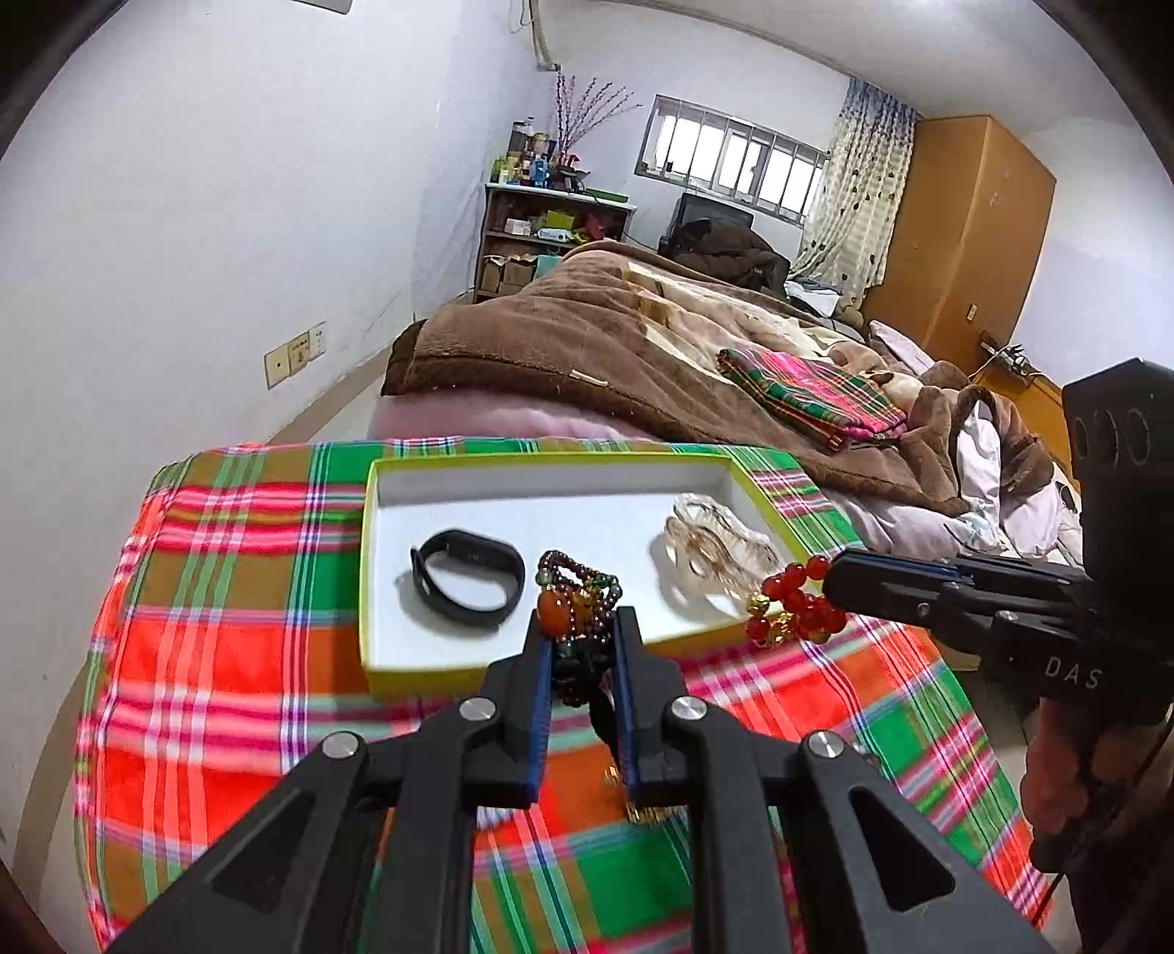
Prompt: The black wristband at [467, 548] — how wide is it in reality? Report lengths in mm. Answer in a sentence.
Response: From the image, the width of the black wristband at [467, 548] is estimated at 64 mm.

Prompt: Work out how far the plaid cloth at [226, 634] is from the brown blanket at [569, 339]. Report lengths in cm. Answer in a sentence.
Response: A string stretched from the plaid cloth at [226, 634] to the brown blanket at [569, 339] would measure 45.9 cm.

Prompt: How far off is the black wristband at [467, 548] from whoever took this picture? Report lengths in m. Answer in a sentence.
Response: Measured from the camera, the black wristband at [467, 548] is 0.252 m away.

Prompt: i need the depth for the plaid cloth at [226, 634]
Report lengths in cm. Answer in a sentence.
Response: The distance between the lens and the plaid cloth at [226, 634] is 18.1 cm.

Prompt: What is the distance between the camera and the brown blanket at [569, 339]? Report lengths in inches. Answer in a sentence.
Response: Seen from the camera, the brown blanket at [569, 339] lies at a depth of 20.1 in.

